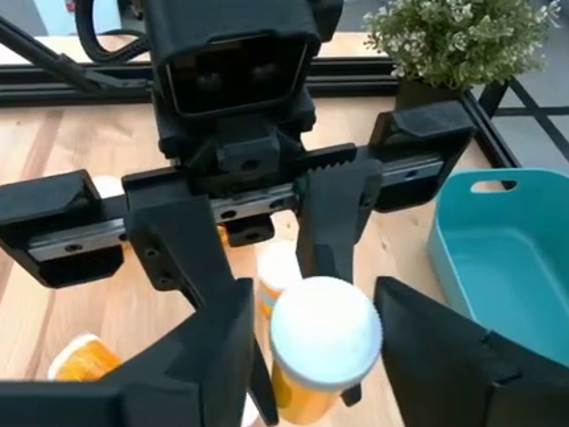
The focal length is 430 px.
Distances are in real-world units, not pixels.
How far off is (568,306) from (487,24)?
0.901 feet

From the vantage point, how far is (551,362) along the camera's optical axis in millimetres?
64

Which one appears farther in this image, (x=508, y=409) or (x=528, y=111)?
(x=528, y=111)

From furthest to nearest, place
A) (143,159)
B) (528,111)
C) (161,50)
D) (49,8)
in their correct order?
(528,111)
(49,8)
(143,159)
(161,50)

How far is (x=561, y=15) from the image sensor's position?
2.830 meters

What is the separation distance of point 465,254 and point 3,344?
43.7cm

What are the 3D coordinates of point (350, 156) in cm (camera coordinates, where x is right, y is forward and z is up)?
(2.7, 17.5, 2.3)

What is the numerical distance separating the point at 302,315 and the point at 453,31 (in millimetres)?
413

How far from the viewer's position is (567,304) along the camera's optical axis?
403 millimetres

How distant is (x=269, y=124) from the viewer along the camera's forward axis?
0.526 ft

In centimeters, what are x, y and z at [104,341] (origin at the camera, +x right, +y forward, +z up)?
(-15.4, 35.7, -11.0)

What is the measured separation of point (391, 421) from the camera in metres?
0.332

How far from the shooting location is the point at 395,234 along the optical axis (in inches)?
17.82

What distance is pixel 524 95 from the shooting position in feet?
7.192

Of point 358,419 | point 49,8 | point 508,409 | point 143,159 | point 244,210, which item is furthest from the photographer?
point 49,8

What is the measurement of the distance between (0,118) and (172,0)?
0.541 meters

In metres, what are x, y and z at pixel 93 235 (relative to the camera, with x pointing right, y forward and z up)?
(-0.072, 0.158, -0.009)

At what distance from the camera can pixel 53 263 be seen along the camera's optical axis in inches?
6.83

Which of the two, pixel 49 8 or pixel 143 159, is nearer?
pixel 143 159

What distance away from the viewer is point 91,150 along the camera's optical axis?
0.509 meters

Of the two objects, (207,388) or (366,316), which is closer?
(207,388)

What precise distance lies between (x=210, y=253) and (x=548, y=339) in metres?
0.368

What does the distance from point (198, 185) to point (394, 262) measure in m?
0.309
